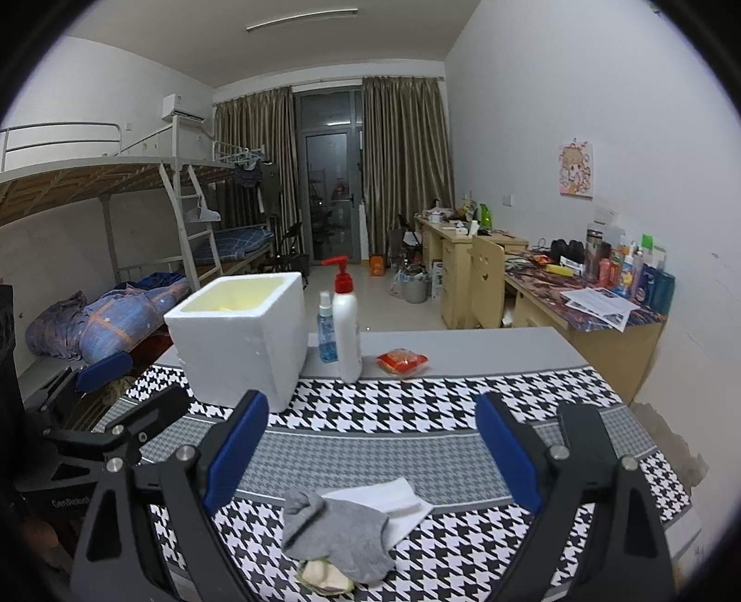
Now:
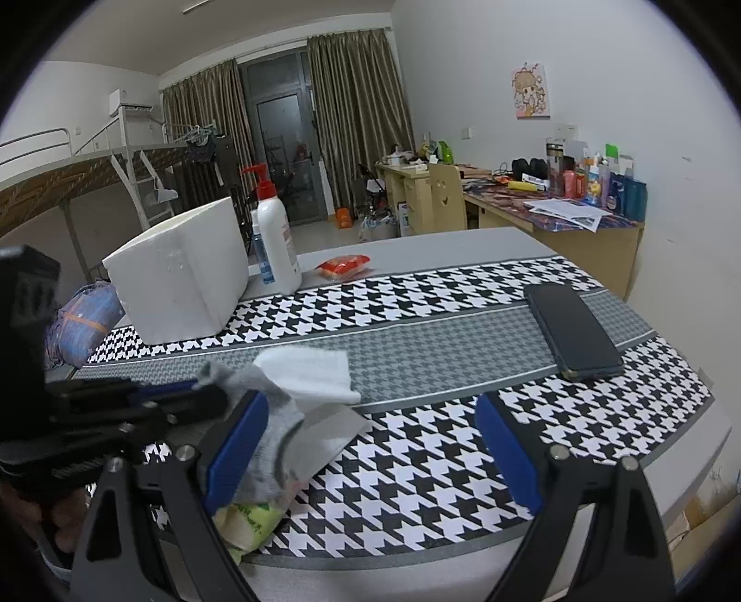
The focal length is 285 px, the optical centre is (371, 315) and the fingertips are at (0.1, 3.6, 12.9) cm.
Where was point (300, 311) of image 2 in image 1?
[364, 405]
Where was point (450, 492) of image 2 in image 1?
[485, 574]
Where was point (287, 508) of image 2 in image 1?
[365, 582]
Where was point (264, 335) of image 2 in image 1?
[330, 425]
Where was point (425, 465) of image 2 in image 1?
[470, 555]
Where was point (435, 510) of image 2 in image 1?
[474, 586]
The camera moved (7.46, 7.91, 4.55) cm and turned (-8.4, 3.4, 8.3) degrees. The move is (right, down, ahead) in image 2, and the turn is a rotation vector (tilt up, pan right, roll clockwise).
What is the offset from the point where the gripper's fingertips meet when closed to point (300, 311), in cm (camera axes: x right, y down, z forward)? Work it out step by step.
In image 1: (364, 405)
Lens distortion: small
Corrected for the turn = (364, 405) rotated by (8.4, -3.4, -8.3) degrees = (357, 362)
Shift in x = 357 - 300 = 57 px
Pixels from centre = 357 - 371 = -14 px
Depth = (focal length × move right - pixels from centre × move ahead) / shift = (285 × 7.46 - (-14) × 4.55) / 57 = (2126.1 - (-63.7)) / 57 = 2189.8 / 57 = 38.4 cm
Right of the camera = (x - centre x) × depth / focal length = (300 - 371) × 38.4 / 285 = -9.6 cm
Down from the camera = (y - centre y) × depth / focal length = (311 - 315) × 38.4 / 285 = -0.5 cm
Offset = (right, down, depth) - fingertips = (-9.6, -0.5, 38.4) - (0.1, 3.6, 12.9) = (-9.7, -4.1, 25.5) cm
Between the fingers? no
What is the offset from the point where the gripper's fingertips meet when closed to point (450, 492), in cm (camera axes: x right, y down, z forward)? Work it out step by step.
In image 1: (485, 574)
Lens distortion: too large to triangulate
Depth by eye ≈ 15.5 cm
Right of the camera ≈ 5.2 cm
Down from the camera ≈ 11.6 cm
Offset = (right, down, depth) - fingertips = (5.2, 11.6, 15.5) - (0.1, 3.6, 12.9) = (5.1, 8.0, 2.6) cm
Between the fingers? no
